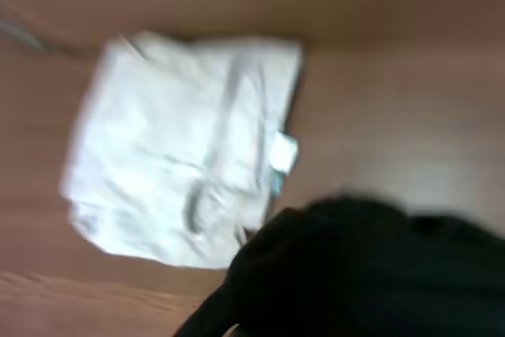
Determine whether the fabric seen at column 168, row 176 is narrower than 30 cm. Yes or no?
Yes

